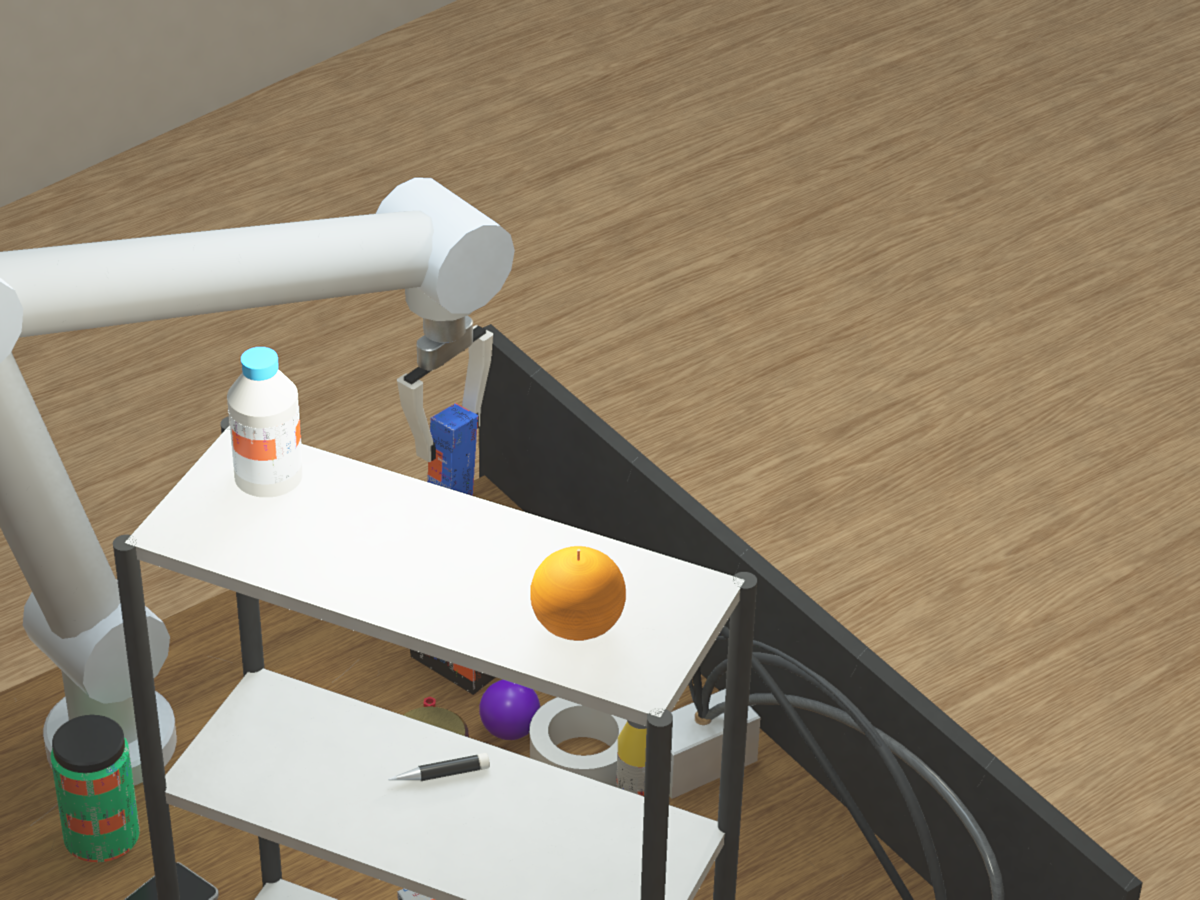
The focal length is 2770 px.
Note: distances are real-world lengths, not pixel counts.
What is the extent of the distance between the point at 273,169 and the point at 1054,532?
1638 millimetres

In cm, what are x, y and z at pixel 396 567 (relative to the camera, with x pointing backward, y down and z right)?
(-230.9, 9.8, -17.0)

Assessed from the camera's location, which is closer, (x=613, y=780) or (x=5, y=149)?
(x=613, y=780)

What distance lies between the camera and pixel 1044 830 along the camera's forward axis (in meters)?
2.642

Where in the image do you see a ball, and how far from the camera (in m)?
(508, 709), 2.962 m

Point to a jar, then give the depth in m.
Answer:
[94, 788], 2.784 m

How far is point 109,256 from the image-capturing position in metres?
2.615

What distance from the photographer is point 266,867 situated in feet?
9.207

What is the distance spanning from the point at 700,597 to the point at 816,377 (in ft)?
7.700

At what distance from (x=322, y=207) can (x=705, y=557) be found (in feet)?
7.053

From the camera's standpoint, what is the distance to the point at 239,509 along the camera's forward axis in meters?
2.364

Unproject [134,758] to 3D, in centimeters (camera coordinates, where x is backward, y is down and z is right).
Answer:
(-292.7, 32.6, -49.2)

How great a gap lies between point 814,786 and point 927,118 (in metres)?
2.508

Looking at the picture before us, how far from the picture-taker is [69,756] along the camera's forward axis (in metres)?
2.773

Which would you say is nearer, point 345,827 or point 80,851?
point 345,827

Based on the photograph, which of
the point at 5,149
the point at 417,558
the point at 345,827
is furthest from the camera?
the point at 5,149

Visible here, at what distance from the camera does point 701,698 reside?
2.916 m

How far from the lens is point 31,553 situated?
272.6cm

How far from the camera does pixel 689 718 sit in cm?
293.7
